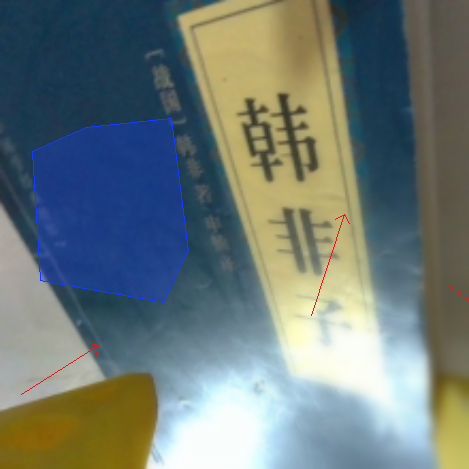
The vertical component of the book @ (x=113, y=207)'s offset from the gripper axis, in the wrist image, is 3.3 centimeters up.
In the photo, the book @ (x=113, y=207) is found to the left of the gripper.
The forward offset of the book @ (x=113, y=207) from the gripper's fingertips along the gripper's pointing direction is 3.3 centimeters.
